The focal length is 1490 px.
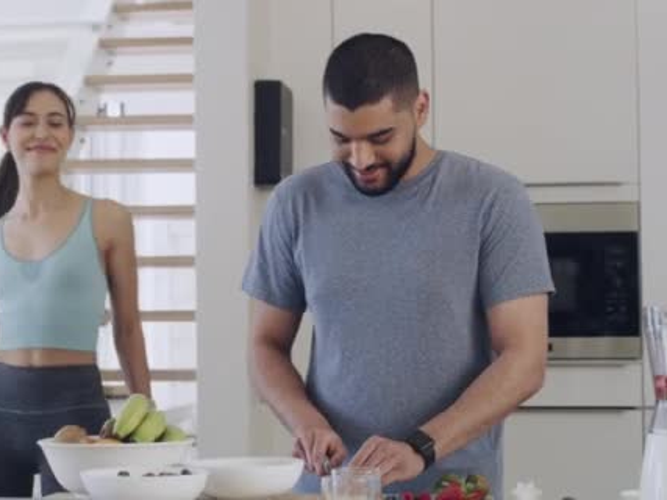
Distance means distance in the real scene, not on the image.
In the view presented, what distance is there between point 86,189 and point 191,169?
27.2 inches

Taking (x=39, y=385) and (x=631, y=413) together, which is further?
(x=631, y=413)

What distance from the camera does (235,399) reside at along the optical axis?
13.5 feet

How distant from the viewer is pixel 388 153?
252 cm

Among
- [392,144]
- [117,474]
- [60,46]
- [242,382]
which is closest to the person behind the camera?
[117,474]

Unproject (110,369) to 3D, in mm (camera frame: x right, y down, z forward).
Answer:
(-860, 460, 5728)

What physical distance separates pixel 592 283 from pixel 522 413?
425 millimetres

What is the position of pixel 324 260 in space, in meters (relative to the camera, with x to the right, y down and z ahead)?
(-0.02, 0.02, 2.62)

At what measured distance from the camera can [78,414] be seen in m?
3.21

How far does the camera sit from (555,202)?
14.0ft

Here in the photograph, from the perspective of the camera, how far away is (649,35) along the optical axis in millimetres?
4249

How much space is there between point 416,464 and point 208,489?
332 millimetres

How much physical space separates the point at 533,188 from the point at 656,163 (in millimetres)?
351

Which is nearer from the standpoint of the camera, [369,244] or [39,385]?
[369,244]

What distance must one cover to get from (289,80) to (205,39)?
12.3 inches

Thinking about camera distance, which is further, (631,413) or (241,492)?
(631,413)

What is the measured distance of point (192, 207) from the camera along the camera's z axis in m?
5.67

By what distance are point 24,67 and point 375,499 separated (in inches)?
164

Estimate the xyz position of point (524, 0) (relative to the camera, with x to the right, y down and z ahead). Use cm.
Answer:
(54, -71, 428)

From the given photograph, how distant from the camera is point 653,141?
4.25m

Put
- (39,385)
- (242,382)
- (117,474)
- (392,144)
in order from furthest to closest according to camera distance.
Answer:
(242,382) > (39,385) > (392,144) > (117,474)

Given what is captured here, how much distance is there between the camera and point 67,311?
10.8ft

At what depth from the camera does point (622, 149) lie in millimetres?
4251
